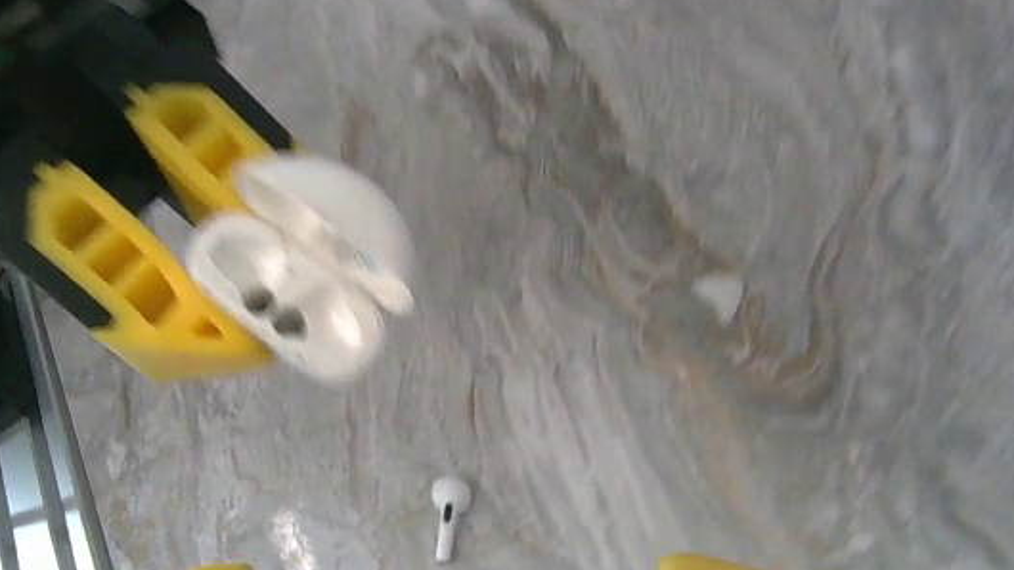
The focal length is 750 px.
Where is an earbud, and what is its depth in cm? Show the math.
Pixel: (452, 494)
Edge pixels: (452, 477), (452, 553)
Size in pixels = 553 - 477 = 76 px
Real size ≈ 3.0 cm
Depth = focal length × real size / size in pixels = 750 × 3.0 / 76 = 29.6 cm
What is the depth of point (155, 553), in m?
0.339
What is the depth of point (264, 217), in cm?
16.7
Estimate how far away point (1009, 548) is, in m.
0.239
